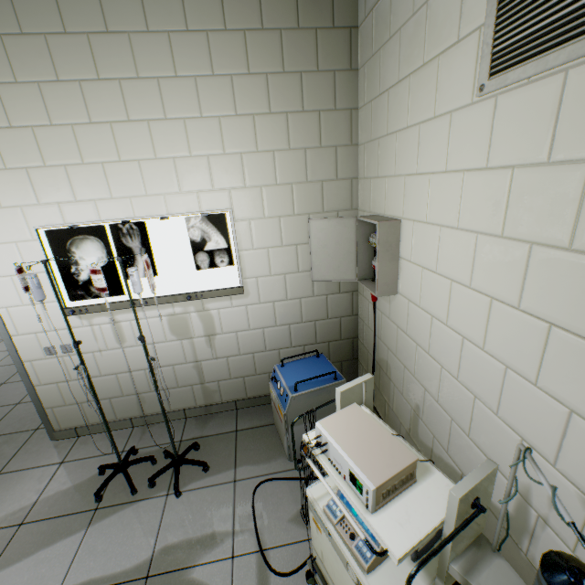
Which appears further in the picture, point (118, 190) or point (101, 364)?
point (101, 364)

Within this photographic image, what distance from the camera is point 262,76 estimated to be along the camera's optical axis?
2.09 m

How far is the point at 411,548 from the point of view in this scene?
2.96 ft

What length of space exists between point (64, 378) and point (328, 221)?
2.68m

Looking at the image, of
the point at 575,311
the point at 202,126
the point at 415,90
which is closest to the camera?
the point at 575,311

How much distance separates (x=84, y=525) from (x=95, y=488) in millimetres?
282

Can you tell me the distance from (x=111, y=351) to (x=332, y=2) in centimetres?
319

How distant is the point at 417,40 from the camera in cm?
147

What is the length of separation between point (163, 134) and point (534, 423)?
2656 millimetres

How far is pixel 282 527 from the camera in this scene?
192cm

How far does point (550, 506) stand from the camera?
1.06 meters

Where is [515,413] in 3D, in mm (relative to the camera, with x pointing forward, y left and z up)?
(1165, -887, -482)

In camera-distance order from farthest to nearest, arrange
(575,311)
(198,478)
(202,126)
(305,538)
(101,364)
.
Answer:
(101,364)
(198,478)
(202,126)
(305,538)
(575,311)

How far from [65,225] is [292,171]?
1.72m

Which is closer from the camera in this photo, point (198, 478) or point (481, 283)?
point (481, 283)

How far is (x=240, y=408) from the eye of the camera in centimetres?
298

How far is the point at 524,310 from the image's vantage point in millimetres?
1066

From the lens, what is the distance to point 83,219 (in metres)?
2.21

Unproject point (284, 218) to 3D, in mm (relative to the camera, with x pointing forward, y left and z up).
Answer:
(2443, 65, 622)

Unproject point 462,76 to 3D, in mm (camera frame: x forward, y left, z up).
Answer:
(1208, -704, 893)

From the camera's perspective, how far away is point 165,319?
2572 millimetres

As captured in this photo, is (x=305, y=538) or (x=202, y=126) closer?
(x=305, y=538)

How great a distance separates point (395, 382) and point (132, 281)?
1939 mm
